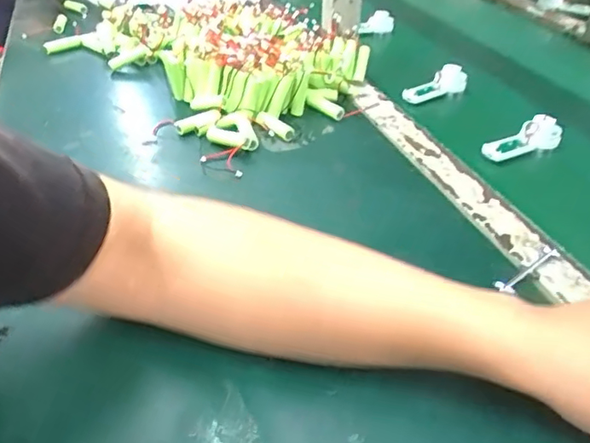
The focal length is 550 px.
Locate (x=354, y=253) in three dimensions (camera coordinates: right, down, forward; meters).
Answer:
(0.035, 0.019, 0.331)

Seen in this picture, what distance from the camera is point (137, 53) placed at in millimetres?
725

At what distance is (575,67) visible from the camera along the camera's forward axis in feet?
3.24

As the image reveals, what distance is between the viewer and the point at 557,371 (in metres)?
0.29

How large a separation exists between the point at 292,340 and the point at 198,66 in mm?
389

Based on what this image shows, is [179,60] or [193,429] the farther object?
[179,60]

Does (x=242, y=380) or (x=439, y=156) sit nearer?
(x=242, y=380)

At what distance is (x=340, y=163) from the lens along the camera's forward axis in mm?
550

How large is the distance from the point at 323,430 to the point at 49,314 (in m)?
0.20

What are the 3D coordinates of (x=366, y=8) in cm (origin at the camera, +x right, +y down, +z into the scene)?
(16.1, -48.2, 124.8)

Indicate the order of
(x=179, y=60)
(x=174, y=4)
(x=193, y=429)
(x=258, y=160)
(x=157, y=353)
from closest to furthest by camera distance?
(x=193, y=429)
(x=157, y=353)
(x=258, y=160)
(x=179, y=60)
(x=174, y=4)

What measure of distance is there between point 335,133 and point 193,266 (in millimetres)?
310

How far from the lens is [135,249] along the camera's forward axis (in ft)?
1.03

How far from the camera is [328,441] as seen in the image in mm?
300

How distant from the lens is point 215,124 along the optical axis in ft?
1.82

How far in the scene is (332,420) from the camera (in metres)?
0.31

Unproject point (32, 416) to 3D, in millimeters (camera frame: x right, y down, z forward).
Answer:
(-148, 110, 312)

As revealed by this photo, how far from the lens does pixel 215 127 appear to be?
21.73 inches

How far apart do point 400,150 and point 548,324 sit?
0.933 ft

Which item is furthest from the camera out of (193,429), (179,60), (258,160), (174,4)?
(174,4)

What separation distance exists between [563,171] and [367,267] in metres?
0.41

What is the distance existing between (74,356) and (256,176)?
0.25 metres

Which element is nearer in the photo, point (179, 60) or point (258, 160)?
point (258, 160)
